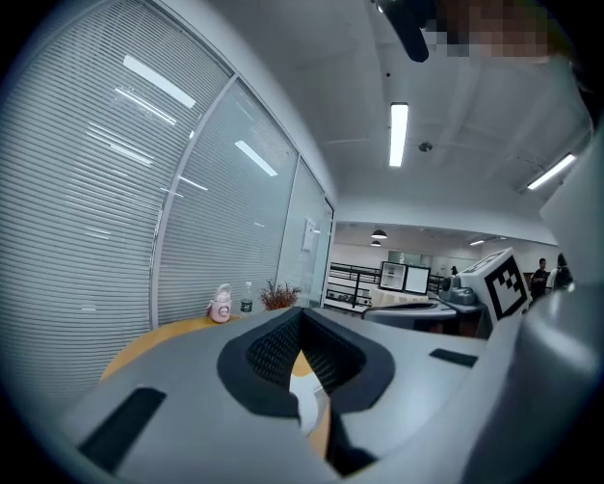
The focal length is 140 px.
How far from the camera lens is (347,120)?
202.9 centimetres

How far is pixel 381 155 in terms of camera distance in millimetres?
2689

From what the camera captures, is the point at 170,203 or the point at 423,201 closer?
the point at 170,203

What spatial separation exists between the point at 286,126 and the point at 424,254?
571.5 cm

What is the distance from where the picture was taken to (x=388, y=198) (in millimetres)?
3176

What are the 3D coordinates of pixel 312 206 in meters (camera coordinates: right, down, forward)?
(0.160, -0.532, 2.147)

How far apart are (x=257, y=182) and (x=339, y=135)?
7.734 ft

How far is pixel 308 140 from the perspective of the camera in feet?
5.862

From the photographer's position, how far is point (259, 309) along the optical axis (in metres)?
1.241

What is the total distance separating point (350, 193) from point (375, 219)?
929mm

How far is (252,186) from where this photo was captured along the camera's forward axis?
1035 millimetres

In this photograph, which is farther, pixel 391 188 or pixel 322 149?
pixel 391 188

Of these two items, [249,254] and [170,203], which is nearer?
[170,203]

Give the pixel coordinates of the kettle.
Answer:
[305, 398]

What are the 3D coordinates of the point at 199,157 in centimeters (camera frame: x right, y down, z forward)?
(-56.2, -46.4, 63.2)

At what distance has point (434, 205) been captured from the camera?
2708 millimetres

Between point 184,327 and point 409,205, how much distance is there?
4.176m

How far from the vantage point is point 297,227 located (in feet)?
5.766
